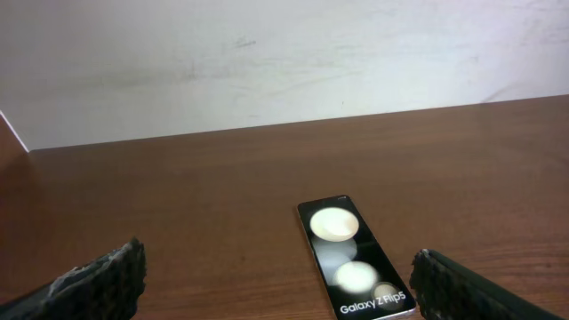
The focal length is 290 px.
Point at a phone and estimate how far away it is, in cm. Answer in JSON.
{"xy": [370, 296], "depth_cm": 26.1}
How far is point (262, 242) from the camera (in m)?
0.335
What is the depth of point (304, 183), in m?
0.427
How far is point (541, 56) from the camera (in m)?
0.572
